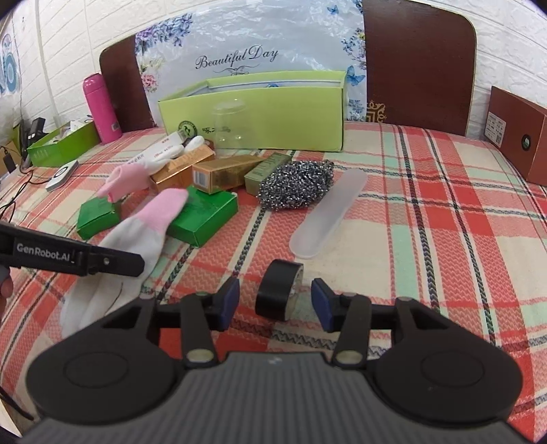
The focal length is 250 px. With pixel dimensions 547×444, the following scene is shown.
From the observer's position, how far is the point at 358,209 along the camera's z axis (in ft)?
0.785

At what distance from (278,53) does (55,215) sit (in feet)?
1.550

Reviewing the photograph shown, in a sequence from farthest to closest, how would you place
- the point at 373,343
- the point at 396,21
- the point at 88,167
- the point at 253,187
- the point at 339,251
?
the point at 88,167 > the point at 396,21 > the point at 253,187 > the point at 339,251 > the point at 373,343

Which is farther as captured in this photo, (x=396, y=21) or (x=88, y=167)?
(x=88, y=167)

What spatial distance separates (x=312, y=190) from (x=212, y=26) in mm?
400

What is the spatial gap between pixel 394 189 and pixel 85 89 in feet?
2.286

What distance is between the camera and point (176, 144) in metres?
0.309

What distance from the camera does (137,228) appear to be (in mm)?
198

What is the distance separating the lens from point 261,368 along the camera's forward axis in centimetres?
5.3

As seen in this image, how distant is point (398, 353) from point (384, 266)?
14.4 centimetres

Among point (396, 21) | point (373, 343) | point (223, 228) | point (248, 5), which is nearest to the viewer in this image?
point (373, 343)

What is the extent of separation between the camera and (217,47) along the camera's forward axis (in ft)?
1.310

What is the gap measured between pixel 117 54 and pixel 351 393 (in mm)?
736

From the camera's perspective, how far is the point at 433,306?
151mm

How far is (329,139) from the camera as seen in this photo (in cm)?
31.3

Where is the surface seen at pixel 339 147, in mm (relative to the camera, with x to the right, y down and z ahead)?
(86, -97, 316)

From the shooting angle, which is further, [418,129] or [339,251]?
[418,129]

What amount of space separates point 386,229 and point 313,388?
196 millimetres

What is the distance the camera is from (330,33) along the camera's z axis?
0.338 metres

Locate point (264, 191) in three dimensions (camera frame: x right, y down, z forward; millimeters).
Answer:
(-9, -28, 239)

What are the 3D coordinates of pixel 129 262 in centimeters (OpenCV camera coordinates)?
(-9.9, 2.8, 15.3)

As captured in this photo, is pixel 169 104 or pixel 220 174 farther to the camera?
pixel 169 104

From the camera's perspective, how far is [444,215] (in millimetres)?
217
